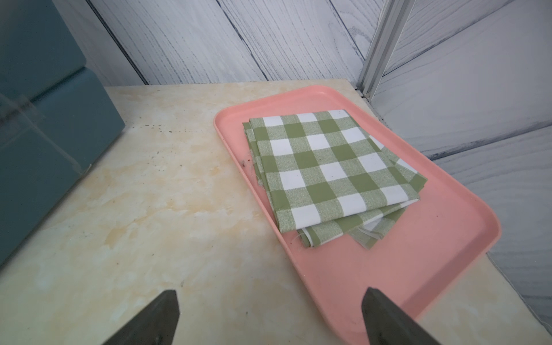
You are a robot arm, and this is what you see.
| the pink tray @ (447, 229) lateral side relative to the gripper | Right |
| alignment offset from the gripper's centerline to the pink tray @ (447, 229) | 0.170 meters to the right; 0.035 meters down |
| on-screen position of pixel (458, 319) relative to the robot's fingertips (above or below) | Below |
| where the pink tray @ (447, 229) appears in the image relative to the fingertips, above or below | Above |
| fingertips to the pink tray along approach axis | 0.089 meters |
